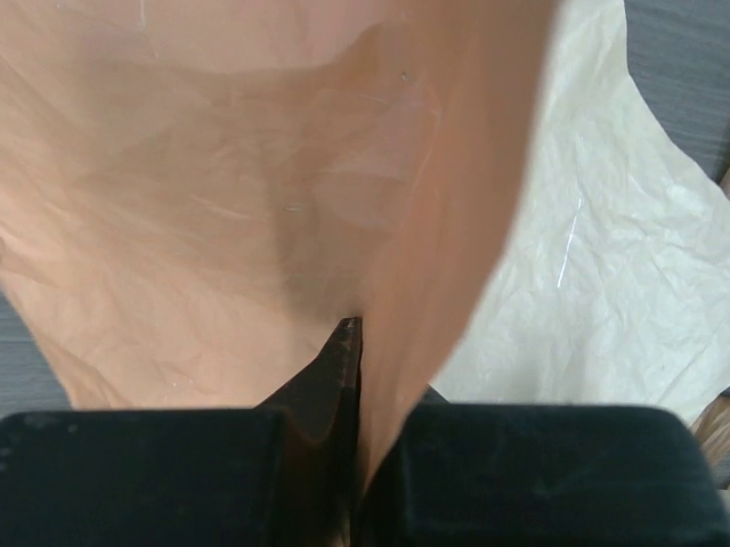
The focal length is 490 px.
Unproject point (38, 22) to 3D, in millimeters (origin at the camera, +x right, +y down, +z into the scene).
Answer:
(-131, -101, 196)

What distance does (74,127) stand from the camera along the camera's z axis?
20.6 centimetres

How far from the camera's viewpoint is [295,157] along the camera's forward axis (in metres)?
0.23

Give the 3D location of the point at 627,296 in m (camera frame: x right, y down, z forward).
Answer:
(0.167, 0.015, 0.311)

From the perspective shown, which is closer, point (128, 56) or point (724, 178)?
point (128, 56)

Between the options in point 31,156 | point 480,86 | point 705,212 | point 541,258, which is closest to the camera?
point 31,156

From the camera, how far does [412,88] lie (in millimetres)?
240

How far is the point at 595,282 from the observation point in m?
0.30

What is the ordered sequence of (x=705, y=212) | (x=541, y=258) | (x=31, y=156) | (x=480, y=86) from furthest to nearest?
1. (x=705, y=212)
2. (x=541, y=258)
3. (x=480, y=86)
4. (x=31, y=156)

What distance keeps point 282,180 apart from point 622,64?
0.21 meters

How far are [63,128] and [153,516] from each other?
222 millimetres

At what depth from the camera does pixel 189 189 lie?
0.728 ft

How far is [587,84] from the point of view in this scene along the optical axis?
0.28 metres

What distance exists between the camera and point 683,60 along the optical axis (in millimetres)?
295

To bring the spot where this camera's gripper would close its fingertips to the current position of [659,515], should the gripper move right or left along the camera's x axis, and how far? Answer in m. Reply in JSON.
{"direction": "right", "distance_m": 0.021}

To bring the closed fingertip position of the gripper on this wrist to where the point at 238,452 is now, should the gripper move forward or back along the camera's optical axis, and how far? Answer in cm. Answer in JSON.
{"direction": "back", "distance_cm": 11.7}

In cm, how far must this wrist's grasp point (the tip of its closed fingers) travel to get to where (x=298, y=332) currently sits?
10.2

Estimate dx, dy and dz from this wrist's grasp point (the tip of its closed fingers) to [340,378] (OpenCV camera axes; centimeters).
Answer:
(-0.2, 0.3, -5.0)

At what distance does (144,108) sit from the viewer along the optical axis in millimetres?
212

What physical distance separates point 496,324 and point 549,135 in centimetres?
11.1

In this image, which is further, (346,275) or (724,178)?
(724,178)

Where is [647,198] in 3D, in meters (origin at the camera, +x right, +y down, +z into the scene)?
(0.175, -0.046, 0.303)

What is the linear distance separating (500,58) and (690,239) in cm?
17.8

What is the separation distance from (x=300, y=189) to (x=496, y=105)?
0.370 feet

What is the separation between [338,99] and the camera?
232mm

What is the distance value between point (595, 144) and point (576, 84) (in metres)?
0.04

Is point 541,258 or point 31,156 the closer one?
point 31,156
